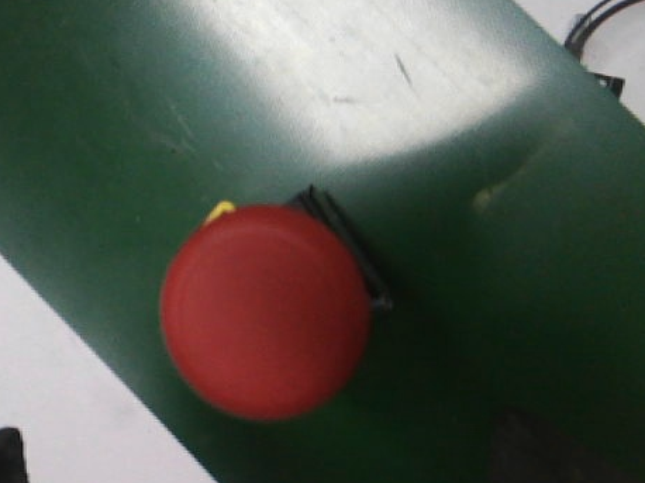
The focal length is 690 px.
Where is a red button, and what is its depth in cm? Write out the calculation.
Location: (264, 307)
Endpoints: (190, 237), (340, 388)
Apparent span = sqrt((340 - 190)^2 + (388 - 237)^2) = 213 px
Physical span ≈ 3.8 cm
Depth = focal length * physical span / apparent span = 690 * 3.8 / 213 = 12.3 cm
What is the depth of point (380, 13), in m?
0.170
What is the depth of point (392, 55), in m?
0.171
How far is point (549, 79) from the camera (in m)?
0.165
